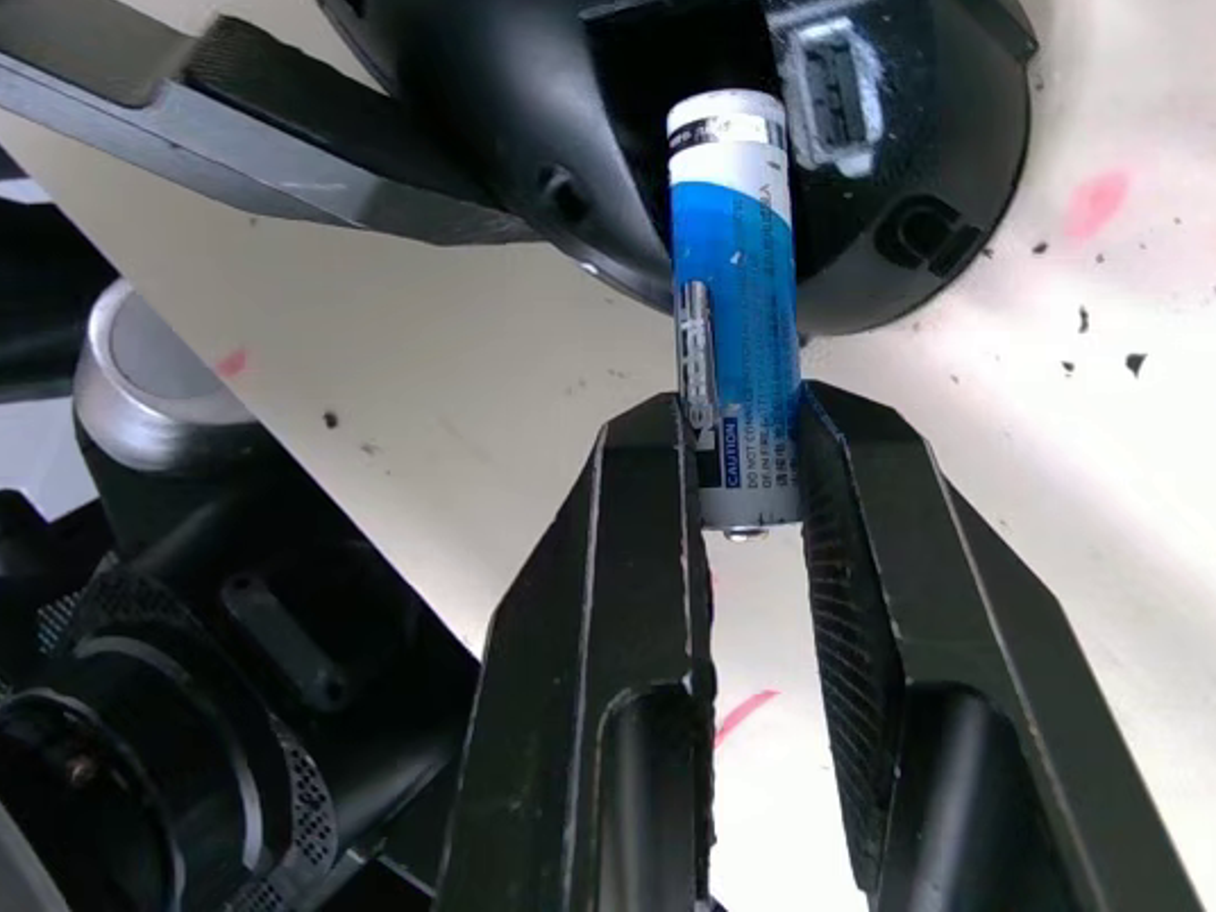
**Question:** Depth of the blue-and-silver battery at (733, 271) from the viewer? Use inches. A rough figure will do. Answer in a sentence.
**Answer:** The blue-and-silver battery at (733, 271) has a depth from the camera of 4 inches.

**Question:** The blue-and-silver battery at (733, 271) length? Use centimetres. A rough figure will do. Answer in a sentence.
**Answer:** The estimated length of the blue-and-silver battery at (733, 271) is 5 centimetres.

